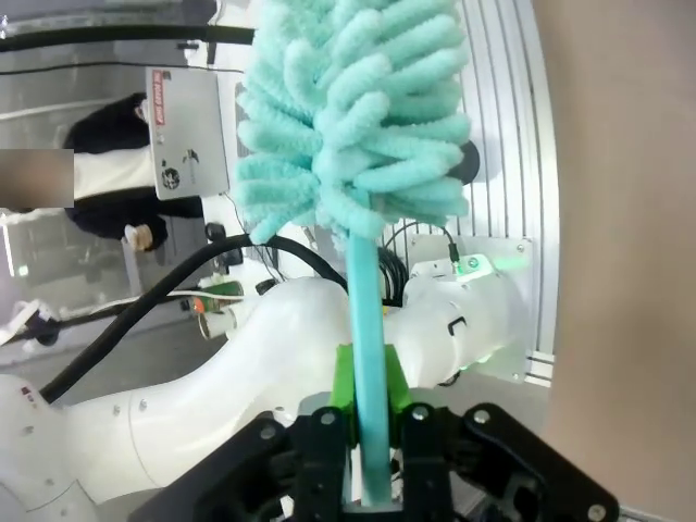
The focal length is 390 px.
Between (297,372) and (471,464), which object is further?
(297,372)

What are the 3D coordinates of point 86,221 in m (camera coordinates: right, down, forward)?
(-0.962, -0.176, 1.206)

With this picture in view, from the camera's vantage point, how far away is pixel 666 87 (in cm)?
24.0

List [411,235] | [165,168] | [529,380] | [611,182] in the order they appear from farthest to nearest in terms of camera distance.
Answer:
1. [165,168]
2. [411,235]
3. [529,380]
4. [611,182]

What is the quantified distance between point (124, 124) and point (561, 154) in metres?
1.38

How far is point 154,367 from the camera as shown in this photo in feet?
7.92

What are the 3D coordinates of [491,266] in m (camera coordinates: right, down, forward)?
(0.211, -0.003, 0.552)

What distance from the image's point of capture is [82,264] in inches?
81.43

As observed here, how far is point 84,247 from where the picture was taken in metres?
2.08

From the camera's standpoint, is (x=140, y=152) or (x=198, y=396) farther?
(x=140, y=152)

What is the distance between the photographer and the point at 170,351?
8.196 ft

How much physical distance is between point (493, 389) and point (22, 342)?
117.8 centimetres

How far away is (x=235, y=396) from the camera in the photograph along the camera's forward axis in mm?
298

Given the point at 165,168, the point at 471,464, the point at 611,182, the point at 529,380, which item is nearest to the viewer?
the point at 471,464

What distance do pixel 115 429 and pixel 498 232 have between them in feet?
1.80

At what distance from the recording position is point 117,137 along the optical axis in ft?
3.87

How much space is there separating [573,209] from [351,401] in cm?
33.5

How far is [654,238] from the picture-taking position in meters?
0.28

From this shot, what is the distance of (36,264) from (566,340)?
259.9 centimetres

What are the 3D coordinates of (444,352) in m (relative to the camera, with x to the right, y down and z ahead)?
(0.118, 0.103, 0.467)

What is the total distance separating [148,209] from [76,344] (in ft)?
4.33

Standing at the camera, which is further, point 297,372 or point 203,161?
point 203,161

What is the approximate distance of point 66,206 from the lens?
1098mm
